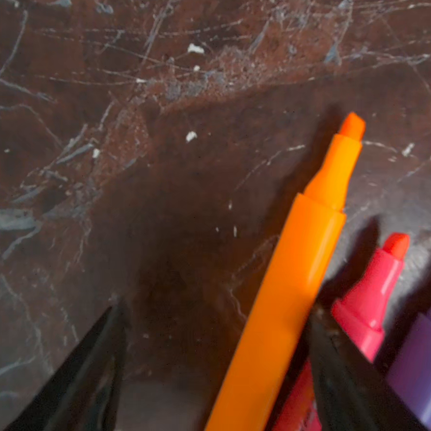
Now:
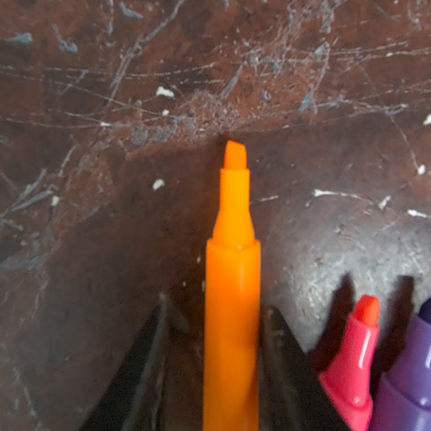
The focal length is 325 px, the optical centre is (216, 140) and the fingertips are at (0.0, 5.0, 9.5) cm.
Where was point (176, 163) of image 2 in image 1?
[208, 116]
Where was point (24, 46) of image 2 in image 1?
[64, 9]
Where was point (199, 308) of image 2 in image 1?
[231, 252]
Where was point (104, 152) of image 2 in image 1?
[140, 106]
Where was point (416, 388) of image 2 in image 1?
out of view
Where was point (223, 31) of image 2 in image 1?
out of view
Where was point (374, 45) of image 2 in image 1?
out of view
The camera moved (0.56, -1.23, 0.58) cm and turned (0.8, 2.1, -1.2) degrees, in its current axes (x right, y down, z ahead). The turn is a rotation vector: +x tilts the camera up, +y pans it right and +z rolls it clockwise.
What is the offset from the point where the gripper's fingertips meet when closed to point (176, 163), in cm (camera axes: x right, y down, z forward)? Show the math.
In image 1: (208, 116)
Lens distortion: small, but non-square pixels can throw off triangulation
Depth by eye ≈ 9.7 cm
Right of the camera = (x - centre x) · depth / focal length = (176 - 216) · 9.7 / 325 = -1.2 cm
Down from the camera = (y - centre y) · depth / focal length = (163 - 140) · 9.7 / 325 = 0.7 cm
Offset = (right, down, depth) - fingertips = (-1.2, 0.7, 9.7) - (0.0, 5.0, 9.5) = (-1.2, -4.3, 0.2) cm
Would the fingertips close on that exact spot? no
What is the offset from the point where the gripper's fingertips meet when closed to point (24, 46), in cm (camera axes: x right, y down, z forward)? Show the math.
In image 1: (64, 9)
Lens distortion: small, but non-square pixels can throw off triangulation
Depth by eye ≈ 9.5 cm
Right of the camera ≈ -5.6 cm
Down from the camera ≈ -2.6 cm
Offset = (right, down, depth) - fingertips = (-5.6, -2.6, 9.5) - (0.0, 5.0, 9.5) = (-5.6, -7.6, 0.0) cm
Would the fingertips close on that exact spot? no
